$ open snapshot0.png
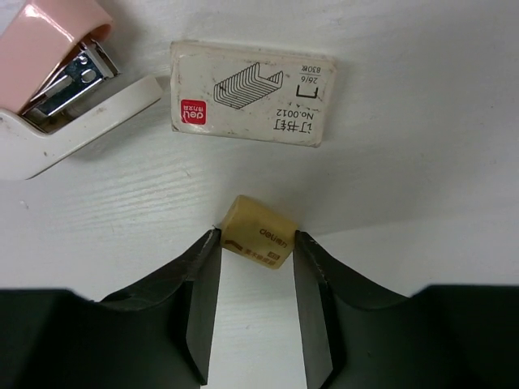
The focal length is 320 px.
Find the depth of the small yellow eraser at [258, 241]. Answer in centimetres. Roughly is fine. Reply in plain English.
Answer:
The distance between the lens and the small yellow eraser at [258, 241] is 14 centimetres.
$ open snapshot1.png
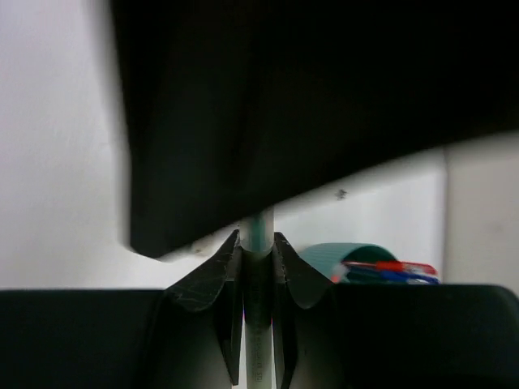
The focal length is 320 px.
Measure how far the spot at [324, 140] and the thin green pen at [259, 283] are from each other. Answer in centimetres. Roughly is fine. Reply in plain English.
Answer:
The vector from the spot at [324, 140] to the thin green pen at [259, 283] has a length of 7 centimetres.
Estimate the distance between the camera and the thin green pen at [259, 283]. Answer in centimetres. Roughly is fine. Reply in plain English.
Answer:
Measured from the camera, the thin green pen at [259, 283] is 12 centimetres away.
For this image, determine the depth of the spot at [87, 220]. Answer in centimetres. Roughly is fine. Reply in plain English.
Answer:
The spot at [87, 220] is at a depth of 30 centimetres.
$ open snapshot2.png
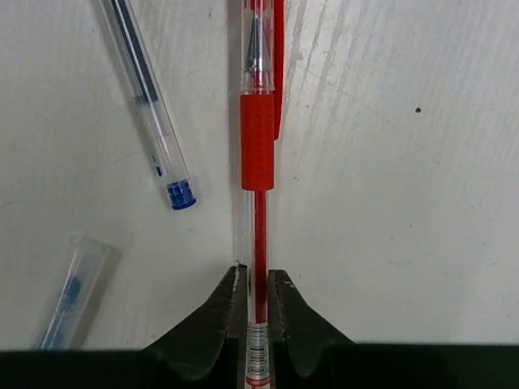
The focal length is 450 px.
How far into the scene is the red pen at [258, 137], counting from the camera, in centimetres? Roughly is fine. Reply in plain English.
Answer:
The distance between the lens and the red pen at [258, 137] is 14 centimetres.
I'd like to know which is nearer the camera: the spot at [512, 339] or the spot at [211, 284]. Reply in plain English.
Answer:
Comparing the spot at [512, 339] and the spot at [211, 284], the smaller distance from the camera belongs to the spot at [211, 284].
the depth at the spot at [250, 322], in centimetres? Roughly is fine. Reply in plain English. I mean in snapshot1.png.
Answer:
The spot at [250, 322] is at a depth of 12 centimetres.
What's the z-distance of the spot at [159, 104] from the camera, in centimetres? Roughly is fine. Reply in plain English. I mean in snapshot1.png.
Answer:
The distance between the lens and the spot at [159, 104] is 6 centimetres.
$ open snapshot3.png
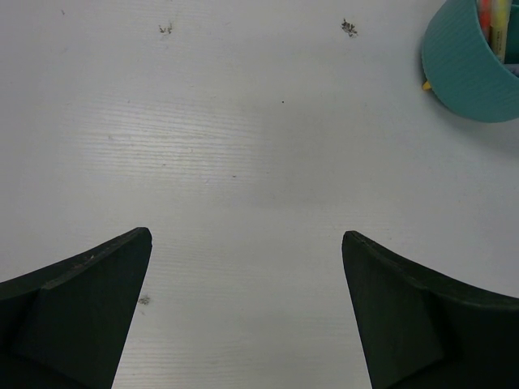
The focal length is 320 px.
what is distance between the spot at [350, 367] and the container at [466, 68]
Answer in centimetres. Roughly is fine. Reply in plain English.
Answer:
Straight-line distance, the spot at [350, 367] to the container at [466, 68]: 30 centimetres.
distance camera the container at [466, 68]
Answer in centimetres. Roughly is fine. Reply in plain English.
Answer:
Relative to the camera, the container at [466, 68] sits at a depth of 29 centimetres.
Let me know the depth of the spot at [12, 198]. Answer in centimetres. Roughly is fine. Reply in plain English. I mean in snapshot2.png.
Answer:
The spot at [12, 198] lies at roughly 14 centimetres from the camera.
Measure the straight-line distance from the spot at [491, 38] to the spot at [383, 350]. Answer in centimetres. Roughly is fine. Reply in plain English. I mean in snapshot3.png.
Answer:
A straight line from the spot at [491, 38] to the spot at [383, 350] would be 30 centimetres long.
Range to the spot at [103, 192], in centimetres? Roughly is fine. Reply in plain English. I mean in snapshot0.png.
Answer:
Relative to the camera, the spot at [103, 192] sits at a depth of 14 centimetres.
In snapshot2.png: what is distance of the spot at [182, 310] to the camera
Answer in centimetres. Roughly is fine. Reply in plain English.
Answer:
Along the camera's viewing axis, the spot at [182, 310] is 15 centimetres out.
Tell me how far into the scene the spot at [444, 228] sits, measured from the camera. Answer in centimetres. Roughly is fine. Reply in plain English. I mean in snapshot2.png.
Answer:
The estimated depth of the spot at [444, 228] from the camera is 17 centimetres.
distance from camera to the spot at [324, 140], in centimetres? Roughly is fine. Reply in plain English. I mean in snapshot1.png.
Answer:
The estimated depth of the spot at [324, 140] from the camera is 6 centimetres.
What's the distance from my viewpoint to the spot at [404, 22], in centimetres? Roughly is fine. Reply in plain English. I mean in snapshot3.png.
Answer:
The depth of the spot at [404, 22] is 36 centimetres.
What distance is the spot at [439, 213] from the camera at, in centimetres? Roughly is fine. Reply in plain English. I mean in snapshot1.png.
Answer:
The spot at [439, 213] is at a depth of 58 centimetres.
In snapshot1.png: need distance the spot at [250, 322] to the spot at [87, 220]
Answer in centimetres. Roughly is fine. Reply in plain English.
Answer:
The distance separating the spot at [250, 322] and the spot at [87, 220] is roughly 24 centimetres.
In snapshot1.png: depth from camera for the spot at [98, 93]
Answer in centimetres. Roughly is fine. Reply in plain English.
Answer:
The distance between the lens and the spot at [98, 93] is 31 centimetres.
